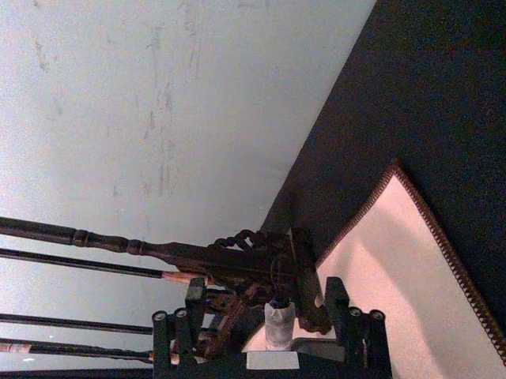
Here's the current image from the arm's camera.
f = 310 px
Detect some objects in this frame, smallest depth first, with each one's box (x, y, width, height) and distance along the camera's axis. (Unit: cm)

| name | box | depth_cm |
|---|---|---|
| small white bottle | [264, 295, 31, 56] | 14.8 |
| white felt mat | [317, 176, 189, 203] | 19.6 |

